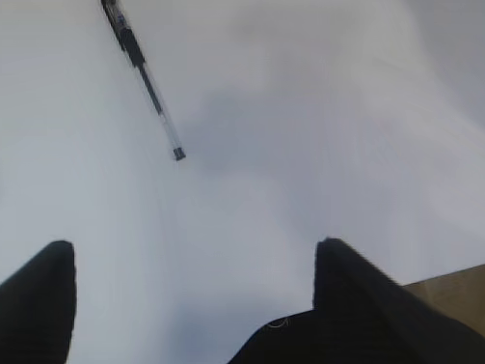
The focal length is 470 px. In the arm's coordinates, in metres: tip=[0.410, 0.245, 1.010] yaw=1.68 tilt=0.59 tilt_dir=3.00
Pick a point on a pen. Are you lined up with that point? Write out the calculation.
Pen: pixel (123, 33)
Going straight down, the gripper lands at: (140, 254)
Offset right in the picture ≈ -0.017 m
Offset up in the picture ≈ 0.172 m
Picture right, in the arm's axes = (cos(yaw), sin(yaw)) = (cos(1.68), sin(1.68)) = (-0.109, 0.994)
Picture up, in the arm's axes = (-sin(yaw), cos(yaw)) = (-0.994, -0.109)
Move = offset right * picture right + offset up * picture up = -0.017 * (-0.109, 0.994) + 0.172 * (-0.994, -0.109) = (-0.169, -0.036) m
Target = tip + move = (0.410, 0.245) + (-0.169, -0.036) = (0.241, 0.209) m
Distance to move = sqrt((-0.169)^2 + (-0.036)^2) = 0.173 m
Lined up (within 0.02 m)? 0.173 >= 0.02, so no
